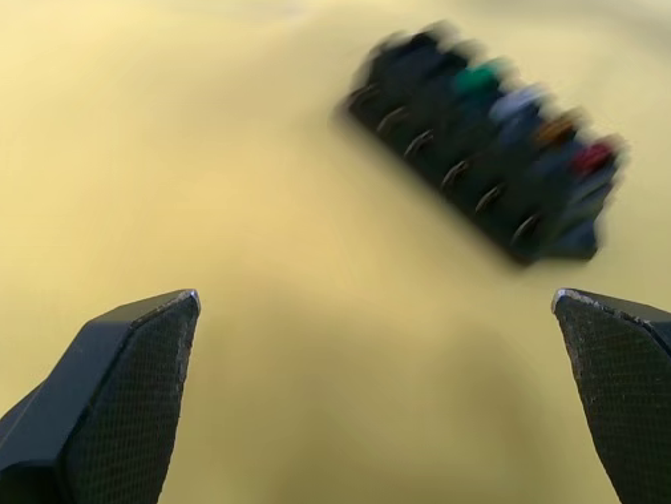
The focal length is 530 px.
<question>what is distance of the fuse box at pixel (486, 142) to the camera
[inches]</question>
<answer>6.8 in</answer>
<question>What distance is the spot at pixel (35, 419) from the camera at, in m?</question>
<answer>0.059 m</answer>
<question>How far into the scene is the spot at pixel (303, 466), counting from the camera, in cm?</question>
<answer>10.2 cm</answer>
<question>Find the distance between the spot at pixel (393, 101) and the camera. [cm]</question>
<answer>19.3 cm</answer>
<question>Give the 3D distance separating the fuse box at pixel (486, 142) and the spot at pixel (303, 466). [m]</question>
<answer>0.119 m</answer>
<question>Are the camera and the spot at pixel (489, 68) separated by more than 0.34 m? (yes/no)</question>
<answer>no</answer>
